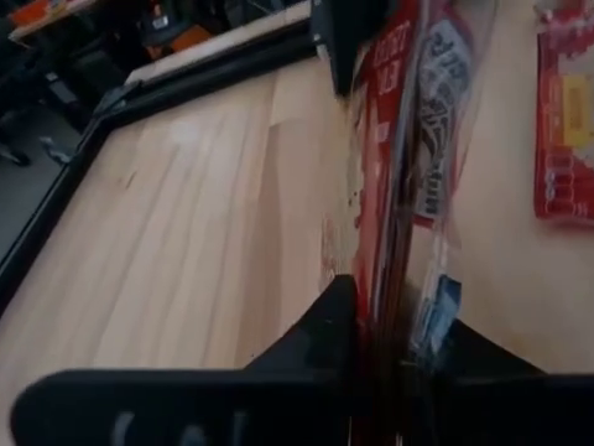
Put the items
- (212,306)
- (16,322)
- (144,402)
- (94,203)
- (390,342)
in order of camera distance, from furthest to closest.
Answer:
(94,203) → (16,322) → (212,306) → (390,342) → (144,402)

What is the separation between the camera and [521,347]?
183mm

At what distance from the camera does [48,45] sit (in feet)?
8.63

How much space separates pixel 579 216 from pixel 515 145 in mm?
80

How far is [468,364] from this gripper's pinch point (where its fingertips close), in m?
0.05

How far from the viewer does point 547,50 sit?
266mm

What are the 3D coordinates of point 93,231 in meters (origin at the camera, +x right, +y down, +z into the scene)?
(-0.202, 0.008, 0.420)

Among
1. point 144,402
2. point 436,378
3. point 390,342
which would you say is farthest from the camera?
point 390,342

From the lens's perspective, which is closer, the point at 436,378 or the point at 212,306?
the point at 436,378

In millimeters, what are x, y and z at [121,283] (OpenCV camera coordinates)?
(-143, 50, 344)

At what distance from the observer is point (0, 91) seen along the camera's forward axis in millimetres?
3176

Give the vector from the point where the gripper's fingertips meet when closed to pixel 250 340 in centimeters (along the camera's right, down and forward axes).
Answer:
(-4.9, 5.3, 14.5)

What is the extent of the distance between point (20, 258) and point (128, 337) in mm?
203

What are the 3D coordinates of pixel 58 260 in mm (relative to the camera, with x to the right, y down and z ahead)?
(-229, 37, 408)

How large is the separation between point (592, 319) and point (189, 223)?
0.986 ft

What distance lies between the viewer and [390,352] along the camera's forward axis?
0.08m

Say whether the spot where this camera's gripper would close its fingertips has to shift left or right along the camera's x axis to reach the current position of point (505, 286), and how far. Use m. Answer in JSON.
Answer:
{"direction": "right", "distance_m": 0.092}

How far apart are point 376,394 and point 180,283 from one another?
0.844 feet

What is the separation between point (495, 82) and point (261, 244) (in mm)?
233

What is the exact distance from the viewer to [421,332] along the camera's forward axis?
0.232 ft

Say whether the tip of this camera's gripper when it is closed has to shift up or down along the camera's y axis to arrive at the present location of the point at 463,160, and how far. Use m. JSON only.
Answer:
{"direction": "up", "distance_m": 0.065}

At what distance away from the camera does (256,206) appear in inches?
13.34

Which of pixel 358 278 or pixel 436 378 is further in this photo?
pixel 358 278

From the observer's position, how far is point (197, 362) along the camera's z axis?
25.8cm

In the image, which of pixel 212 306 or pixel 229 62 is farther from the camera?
pixel 229 62

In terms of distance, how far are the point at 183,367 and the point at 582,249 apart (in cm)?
24.5

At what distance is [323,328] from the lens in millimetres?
73
